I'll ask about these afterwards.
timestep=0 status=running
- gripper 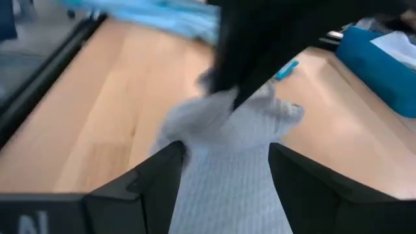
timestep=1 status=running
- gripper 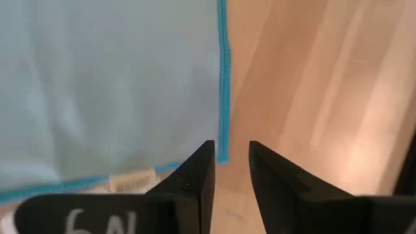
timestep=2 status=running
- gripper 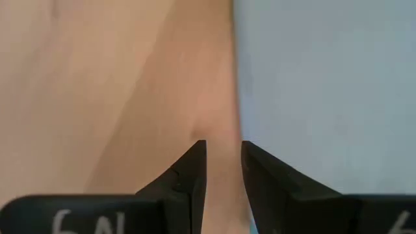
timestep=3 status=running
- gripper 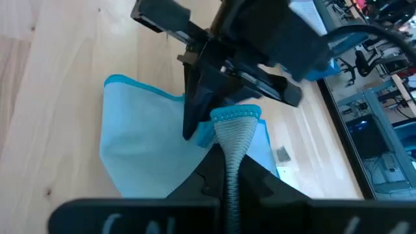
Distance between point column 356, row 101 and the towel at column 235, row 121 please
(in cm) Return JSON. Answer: {"answer_cm": 355.9}
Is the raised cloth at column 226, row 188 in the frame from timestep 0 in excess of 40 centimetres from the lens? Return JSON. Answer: {"answer": false}
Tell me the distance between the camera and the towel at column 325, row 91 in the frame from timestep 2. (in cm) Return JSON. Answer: {"answer_cm": 16.3}
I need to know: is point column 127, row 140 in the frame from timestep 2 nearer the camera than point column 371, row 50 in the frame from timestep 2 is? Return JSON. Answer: {"answer": true}
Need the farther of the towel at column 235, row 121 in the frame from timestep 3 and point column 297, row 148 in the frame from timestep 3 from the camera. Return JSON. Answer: {"answer": "point column 297, row 148 in the frame from timestep 3"}
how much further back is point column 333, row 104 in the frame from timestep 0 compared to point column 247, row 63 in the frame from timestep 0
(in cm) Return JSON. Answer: {"answer_cm": 24.9}
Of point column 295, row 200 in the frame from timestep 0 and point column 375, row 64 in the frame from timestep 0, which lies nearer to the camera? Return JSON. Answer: {"answer": "point column 295, row 200 in the frame from timestep 0"}
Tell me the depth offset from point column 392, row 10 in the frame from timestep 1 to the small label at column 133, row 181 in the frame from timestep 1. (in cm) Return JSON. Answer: {"answer_cm": -7.7}
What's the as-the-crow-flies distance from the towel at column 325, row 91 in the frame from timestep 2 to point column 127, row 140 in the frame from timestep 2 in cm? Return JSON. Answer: {"answer_cm": 14.8}
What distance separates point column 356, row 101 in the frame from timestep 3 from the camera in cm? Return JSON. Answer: {"answer_cm": 297.8}
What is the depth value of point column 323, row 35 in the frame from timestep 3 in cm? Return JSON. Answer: {"answer_cm": 14.4}
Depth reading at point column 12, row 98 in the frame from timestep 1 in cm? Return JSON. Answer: {"answer_cm": 9.7}
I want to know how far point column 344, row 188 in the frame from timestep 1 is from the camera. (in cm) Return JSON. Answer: {"answer_cm": 21.1}
